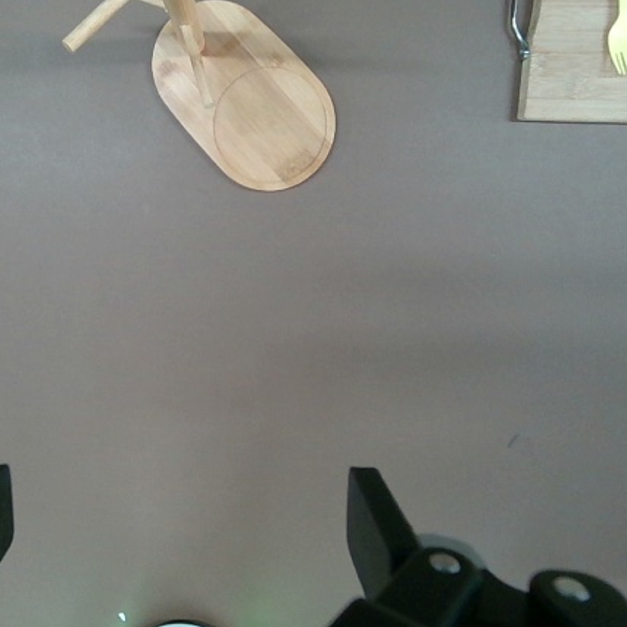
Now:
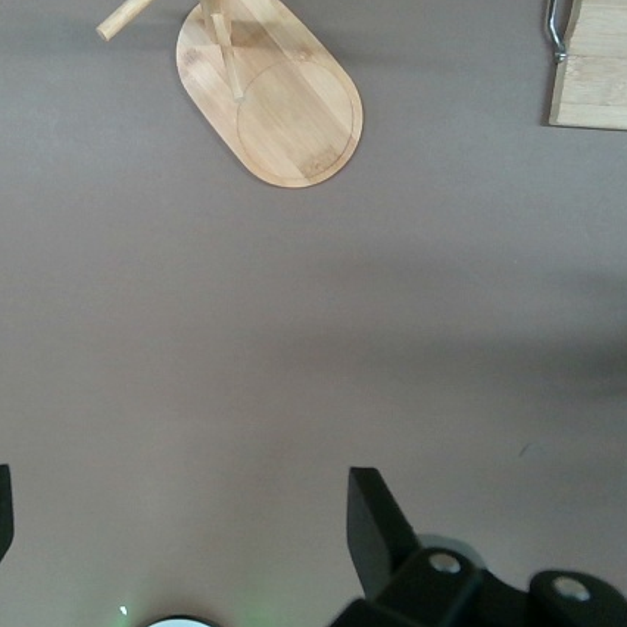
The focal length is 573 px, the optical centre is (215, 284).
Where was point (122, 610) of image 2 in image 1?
[121, 616]
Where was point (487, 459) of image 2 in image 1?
[476, 452]
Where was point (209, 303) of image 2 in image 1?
[194, 307]
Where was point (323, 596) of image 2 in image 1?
[319, 596]
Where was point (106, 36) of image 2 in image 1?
[71, 47]
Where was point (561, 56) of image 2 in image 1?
[525, 54]
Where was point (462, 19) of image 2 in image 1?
[428, 22]
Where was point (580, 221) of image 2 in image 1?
[554, 213]
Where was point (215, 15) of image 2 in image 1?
[183, 26]
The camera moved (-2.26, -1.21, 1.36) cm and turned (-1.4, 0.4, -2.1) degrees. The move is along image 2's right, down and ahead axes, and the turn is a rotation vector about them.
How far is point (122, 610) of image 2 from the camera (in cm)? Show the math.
In image 1: (121, 616)
Lens distortion: small
With the camera's turn undone = (121, 616) rotated by (1.4, -0.4, 2.1) degrees = (106, 594)
Parallax in x = 106 − 122 = -16 px
Pixels from centre = 106 − 215 = -109 px
Depth = (focal length × move right − pixels from centre × move ahead) ÷ parallax = (573 × (-2.26) − (-109) × 1.36) ÷ (-16) = (-1294.98 − (-148.24)) ÷ (-16) = -1146.74 ÷ (-16) = 71.7 cm
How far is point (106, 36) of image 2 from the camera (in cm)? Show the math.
In image 1: (71, 47)
Lens distortion: small
With the camera's turn undone = (71, 47) rotated by (1.4, -0.4, 2.1) degrees = (74, 25)
Parallax in x = 74 − 106 = -32 px
Pixels from centre = 74 − 215 = -141 px
Depth = (focal length × move right − pixels from centre × move ahead) ÷ parallax = (573 × (-2.26) − (-141) × 1.36) ÷ (-32) = (-1294.98 − (-191.76)) ÷ (-32) = -1103.22 ÷ (-32) = 34.5 cm
